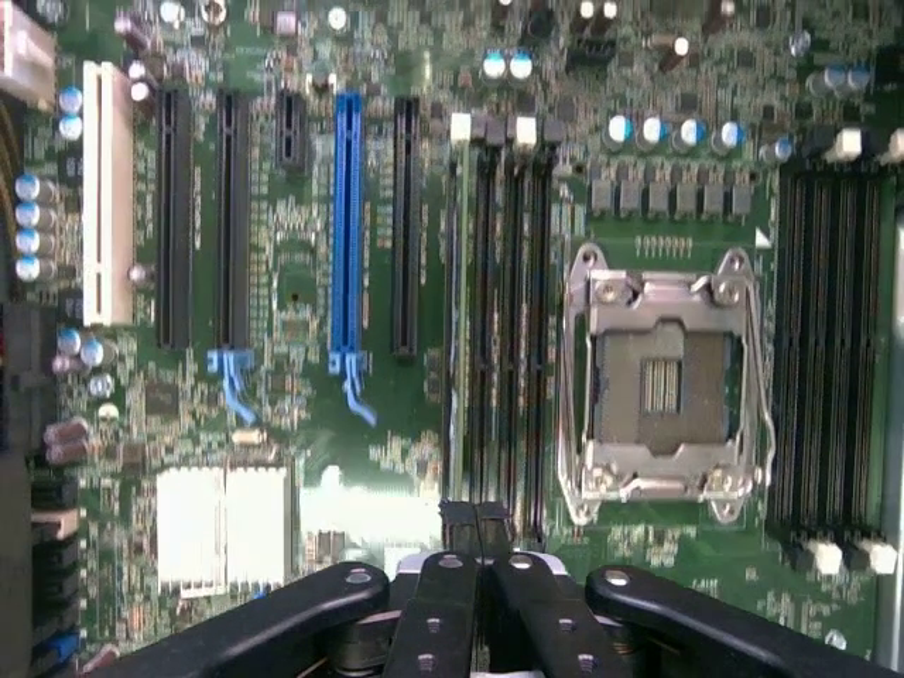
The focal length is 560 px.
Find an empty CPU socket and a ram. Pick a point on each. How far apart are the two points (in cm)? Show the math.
Empty CPU socket: at (660, 383), depth: about 20.5 cm
Ram: at (454, 325), depth: about 20.3 cm
Difference across the image: about 7.9 cm
Depth difference = 20.5 - 20.3 = 0.2 cm
Straight-line distance = sqrt(difference across the image^2 + depth difference^2) = sqrt(7.9^2 + 0.2^2) = 7.9 cm
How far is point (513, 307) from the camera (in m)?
0.203
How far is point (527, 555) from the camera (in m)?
0.115
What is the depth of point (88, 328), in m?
0.195
